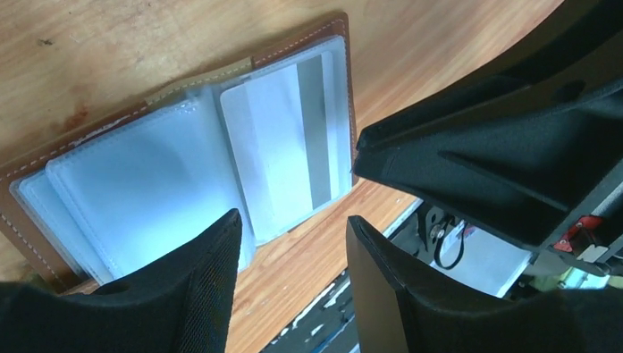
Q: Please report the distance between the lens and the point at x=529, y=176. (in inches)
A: I'd estimate 5.8 in.
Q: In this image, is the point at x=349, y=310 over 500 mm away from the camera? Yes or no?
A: no
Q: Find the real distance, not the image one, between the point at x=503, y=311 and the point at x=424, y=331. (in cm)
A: I'd say 1.9 cm.
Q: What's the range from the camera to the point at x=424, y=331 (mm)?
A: About 60 mm from the camera.
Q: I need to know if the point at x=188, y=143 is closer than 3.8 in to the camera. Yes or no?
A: no
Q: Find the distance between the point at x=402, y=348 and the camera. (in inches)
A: I'd say 2.8 in.
